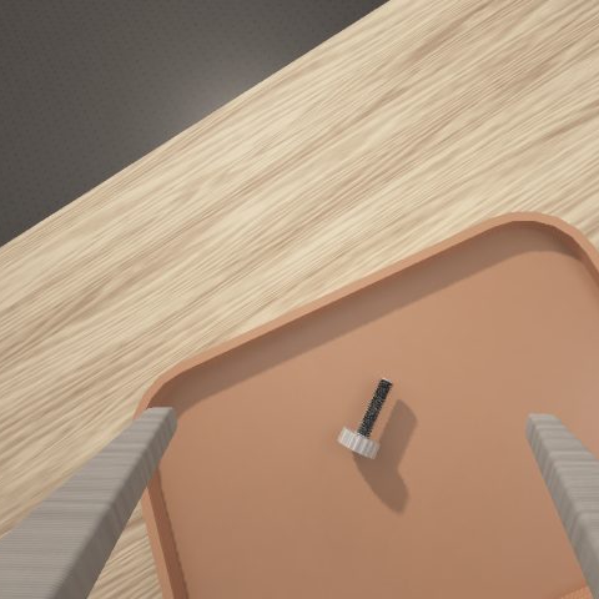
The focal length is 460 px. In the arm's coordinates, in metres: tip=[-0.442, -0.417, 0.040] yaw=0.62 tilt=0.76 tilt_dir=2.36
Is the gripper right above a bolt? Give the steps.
Bolt: pixel (361, 436)
Going straight down, the gripper lands at: (391, 427)
Offset right in the picture ≈ -0.013 m
Offset up in the picture ≈ -0.004 m
Picture right, in the arm's axes = (cos(yaw), sin(yaw)) = (cos(0.62), sin(0.62)) = (0.814, 0.581)
Picture up, in the arm's axes = (-sin(yaw), cos(yaw)) = (-0.581, 0.814)
Move = offset right * picture right + offset up * picture up = -0.013 * (0.814, 0.581) + (-0.004) * (-0.581, 0.814) = (-0.008, -0.011) m
Target = tip + move = (-0.442, -0.417) + (-0.008, -0.011) = (-0.450, -0.428) m
Distance to move = sqrt((-0.008)^2 + (-0.011)^2) = 0.014 m
Lined up (within 0.02 m)? 0.014 < 0.02, so yes
